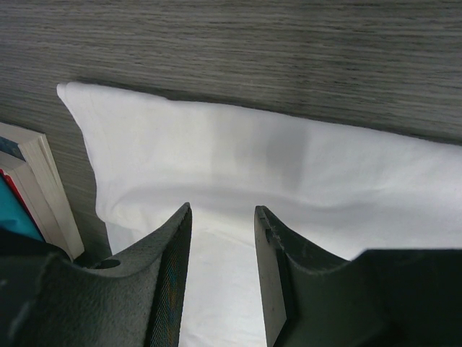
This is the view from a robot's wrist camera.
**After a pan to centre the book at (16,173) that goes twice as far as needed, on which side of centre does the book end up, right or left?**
right

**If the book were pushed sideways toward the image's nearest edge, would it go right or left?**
left

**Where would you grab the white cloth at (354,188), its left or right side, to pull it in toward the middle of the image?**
left

